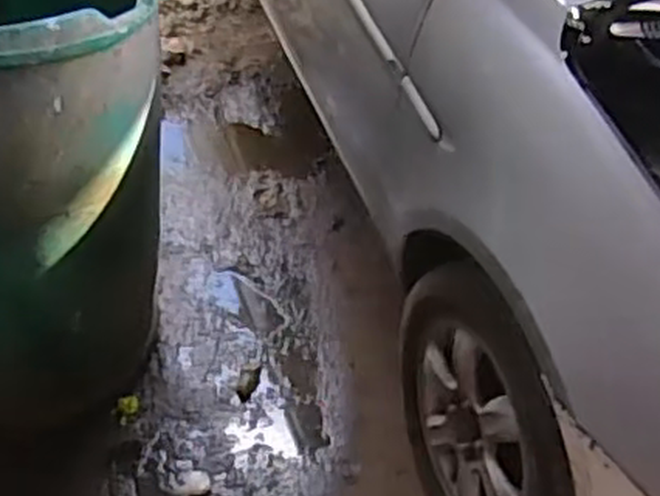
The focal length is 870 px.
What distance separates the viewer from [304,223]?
2284 mm

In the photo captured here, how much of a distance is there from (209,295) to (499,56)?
3.306 feet

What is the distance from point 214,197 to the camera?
2.321 meters

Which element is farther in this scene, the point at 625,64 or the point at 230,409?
the point at 230,409

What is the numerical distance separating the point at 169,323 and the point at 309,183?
58.6 centimetres

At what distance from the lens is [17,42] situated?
1205mm

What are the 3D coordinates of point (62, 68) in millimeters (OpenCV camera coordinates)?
(-391, -261, 1250)

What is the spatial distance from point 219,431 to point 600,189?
972mm

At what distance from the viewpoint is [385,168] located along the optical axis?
1.729 metres

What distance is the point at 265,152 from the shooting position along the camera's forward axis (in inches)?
101.74

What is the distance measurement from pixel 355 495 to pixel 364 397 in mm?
202

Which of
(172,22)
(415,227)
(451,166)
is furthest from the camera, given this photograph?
(172,22)

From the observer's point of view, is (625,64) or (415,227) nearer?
(625,64)

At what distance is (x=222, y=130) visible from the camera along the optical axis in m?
2.588

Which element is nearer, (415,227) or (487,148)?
(487,148)

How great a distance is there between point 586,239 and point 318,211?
1.155 meters

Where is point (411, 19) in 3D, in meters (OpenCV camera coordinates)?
(0.136, -0.390, 1.494)

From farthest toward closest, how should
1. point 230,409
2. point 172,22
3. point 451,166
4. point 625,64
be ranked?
point 172,22
point 230,409
point 451,166
point 625,64

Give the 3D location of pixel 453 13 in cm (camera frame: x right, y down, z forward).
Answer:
(19.7, -38.0, 141.9)

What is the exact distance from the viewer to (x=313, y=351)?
6.570ft

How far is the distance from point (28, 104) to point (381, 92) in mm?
700

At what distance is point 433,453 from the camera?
171.5 cm

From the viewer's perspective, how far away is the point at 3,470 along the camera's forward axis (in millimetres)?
1665
